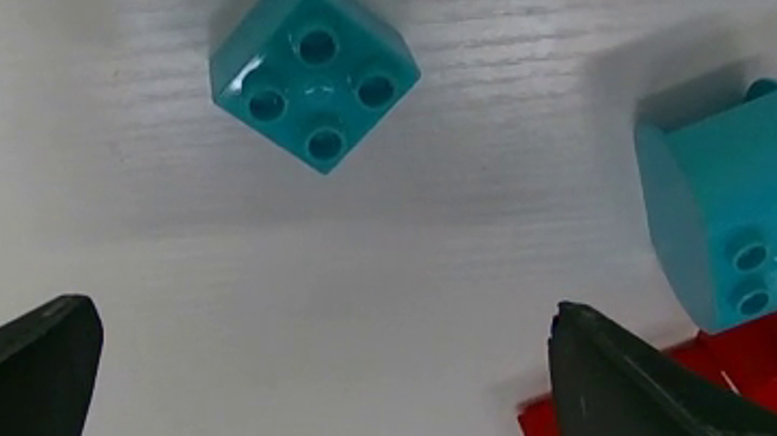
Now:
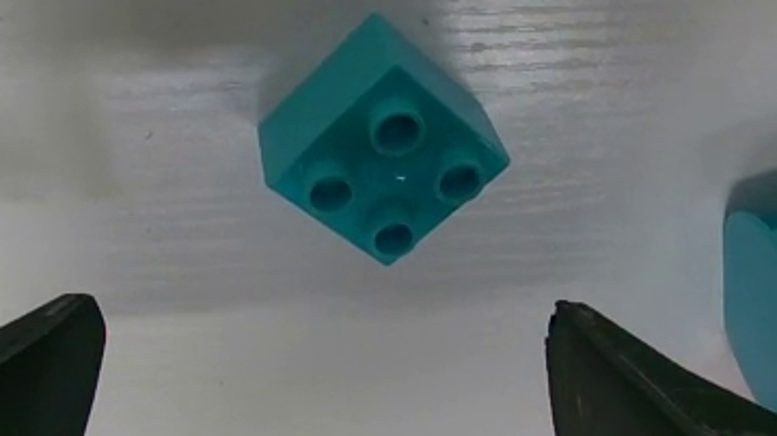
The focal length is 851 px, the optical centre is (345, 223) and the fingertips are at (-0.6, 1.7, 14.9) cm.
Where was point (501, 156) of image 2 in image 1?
[413, 70]
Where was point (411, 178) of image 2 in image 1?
[336, 90]
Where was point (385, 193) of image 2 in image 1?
[314, 103]
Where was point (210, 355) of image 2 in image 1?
[184, 276]
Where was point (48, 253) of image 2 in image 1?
[38, 181]
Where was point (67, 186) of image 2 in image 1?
[51, 119]
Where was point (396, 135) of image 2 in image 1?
[316, 51]
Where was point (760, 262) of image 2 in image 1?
[662, 165]
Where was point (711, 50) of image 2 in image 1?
out of view
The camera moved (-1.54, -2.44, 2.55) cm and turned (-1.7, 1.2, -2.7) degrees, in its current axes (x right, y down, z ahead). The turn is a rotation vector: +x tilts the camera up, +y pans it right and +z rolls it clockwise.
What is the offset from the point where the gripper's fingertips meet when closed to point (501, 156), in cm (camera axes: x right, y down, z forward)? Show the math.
Match in image 1: (413, 70)
Lens distortion: small
With the camera's turn undone = (413, 70) rotated by (1.7, -1.2, 2.7) degrees = (403, 47)
Shift in y = 47 - 156 = -109 px
Pixels from centre = 47 - 223 = -176 px
Depth = (focal length * move down - pixels from centre * move ahead) / shift = (851 * (-2.44) - (-176) * 2.55) / (-109) = (-2076.44 - (-448.8)) / (-109) = -1627.64 / (-109) = 14.9 cm
Right of the camera = (x - centre x) * depth / focal length = (501 - 345) * 14.9 / 851 = 2.7 cm
Down from the camera = (y - centre y) * depth / focal length = (156 - 223) * 14.9 / 851 = -1.2 cm
From the fingertips = (right, down, depth) - fingertips = (2.7, -1.2, 14.9) - (-0.6, 1.7, 14.9) = (3.3, -2.9, 0.0) cm
Would the fingertips close on that exact spot? no
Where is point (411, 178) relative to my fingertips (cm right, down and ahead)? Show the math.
Match in image 1: (336, 90)
Lens distortion: small
With the camera's turn undone = (336, 90) rotated by (1.7, -1.2, 2.7) degrees = (325, 63)
Shift in y = 63 - 178 = -115 px
Pixels from centre = 63 - 223 = -160 px
Depth = (focal length * move down - pixels from centre * move ahead) / shift = (851 * (-2.44) - (-160) * 2.55) / (-115) = (-2076.44 - (-408)) / (-115) = -1668.44 / (-115) = 14.5 cm
Right of the camera = (x - centre x) * depth / focal length = (411 - 345) * 14.5 / 851 = 1.1 cm
Down from the camera = (y - centre y) * depth / focal length = (178 - 223) * 14.5 / 851 = -0.8 cm
From the fingertips = (right, down, depth) - fingertips = (1.1, -0.8, 14.5) - (-0.6, 1.7, 14.9) = (1.7, -2.5, -0.4) cm
Would the fingertips close on that exact spot? no
